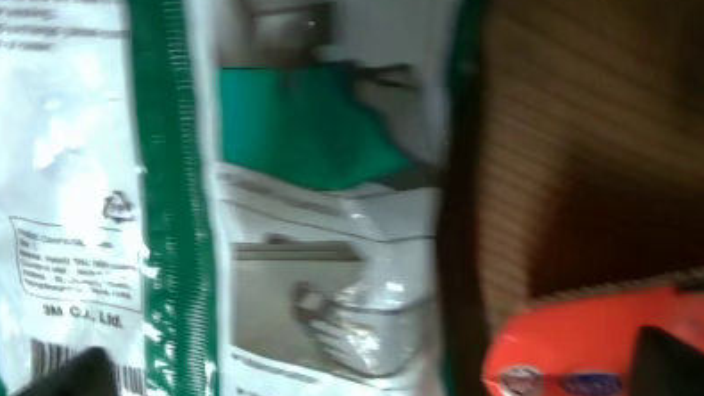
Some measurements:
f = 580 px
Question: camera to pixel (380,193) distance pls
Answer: That's 105 millimeters.

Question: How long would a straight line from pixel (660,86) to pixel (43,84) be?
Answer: Around 138 millimeters, point to point.

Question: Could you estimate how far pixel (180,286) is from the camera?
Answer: Estimated at 135 millimeters.

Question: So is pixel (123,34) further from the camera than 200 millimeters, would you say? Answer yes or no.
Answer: no

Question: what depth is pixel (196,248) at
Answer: Roughly 128 millimeters from the viewpoint.

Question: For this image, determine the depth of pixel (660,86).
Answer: Around 130 millimeters.

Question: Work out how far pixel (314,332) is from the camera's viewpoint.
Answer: About 125 millimeters.

